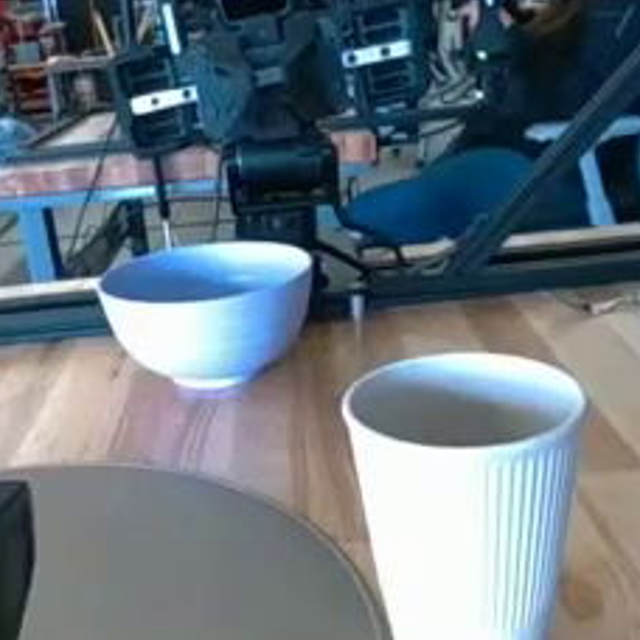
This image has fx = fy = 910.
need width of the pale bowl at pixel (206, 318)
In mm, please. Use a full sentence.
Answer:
The pale bowl at pixel (206, 318) is approximately 137 mm in width.
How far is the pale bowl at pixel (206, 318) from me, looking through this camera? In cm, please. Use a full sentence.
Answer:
The distance from the camera to the pale bowl at pixel (206, 318) is 59.0 cm.
